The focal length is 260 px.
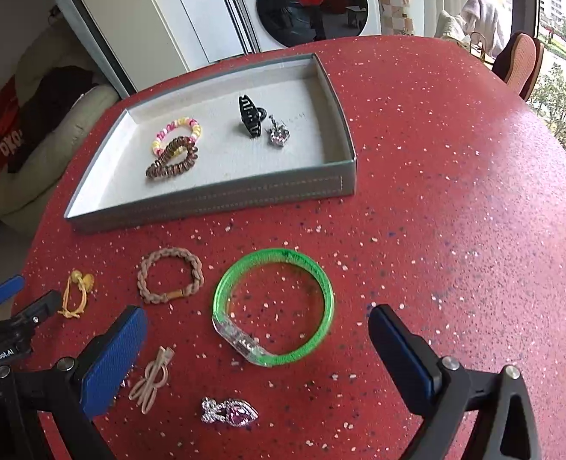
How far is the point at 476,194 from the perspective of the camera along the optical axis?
174 millimetres

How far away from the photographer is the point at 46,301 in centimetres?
14.8

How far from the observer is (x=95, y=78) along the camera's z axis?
0.933 meters

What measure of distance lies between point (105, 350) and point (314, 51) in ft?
1.491

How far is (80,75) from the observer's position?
83.7 centimetres

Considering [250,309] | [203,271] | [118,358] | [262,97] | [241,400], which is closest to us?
[118,358]

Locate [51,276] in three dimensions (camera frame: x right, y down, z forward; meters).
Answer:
(-0.278, 0.056, 0.223)

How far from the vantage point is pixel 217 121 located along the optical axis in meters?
0.284

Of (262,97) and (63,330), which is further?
(262,97)

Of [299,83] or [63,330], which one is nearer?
[63,330]

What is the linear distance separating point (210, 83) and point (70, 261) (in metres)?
0.287

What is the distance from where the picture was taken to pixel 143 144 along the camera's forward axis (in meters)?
0.302

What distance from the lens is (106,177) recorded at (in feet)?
0.915

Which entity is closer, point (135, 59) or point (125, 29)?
point (125, 29)

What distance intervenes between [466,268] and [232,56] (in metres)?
1.337

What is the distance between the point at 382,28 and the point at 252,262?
136.7 centimetres

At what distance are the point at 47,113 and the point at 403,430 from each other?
4.713ft

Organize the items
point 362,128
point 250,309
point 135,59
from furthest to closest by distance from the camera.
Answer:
point 135,59
point 362,128
point 250,309

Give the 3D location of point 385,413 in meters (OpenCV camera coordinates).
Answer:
(0.061, 0.103, 0.115)

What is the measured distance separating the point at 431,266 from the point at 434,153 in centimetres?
11.1

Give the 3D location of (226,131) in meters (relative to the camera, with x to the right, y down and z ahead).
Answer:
(-0.059, -0.107, 0.266)

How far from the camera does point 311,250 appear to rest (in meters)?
0.180

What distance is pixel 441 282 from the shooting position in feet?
0.485
